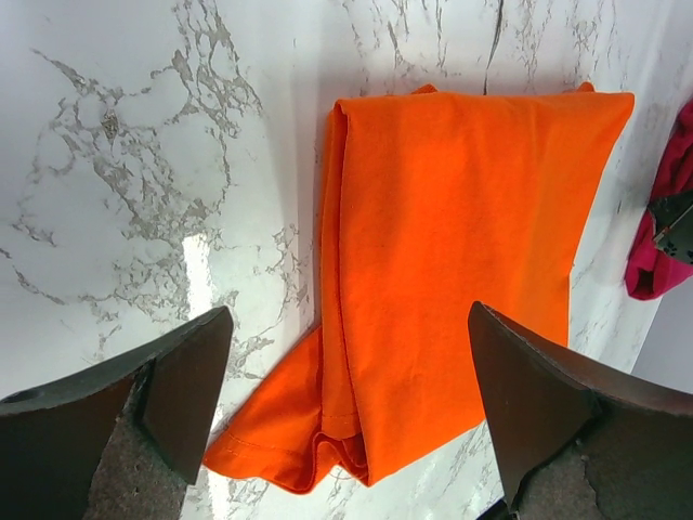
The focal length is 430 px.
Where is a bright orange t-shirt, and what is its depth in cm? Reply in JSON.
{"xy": [466, 238], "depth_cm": 20.8}
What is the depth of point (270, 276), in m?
0.188
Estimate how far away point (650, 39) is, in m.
0.319
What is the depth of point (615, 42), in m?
0.291
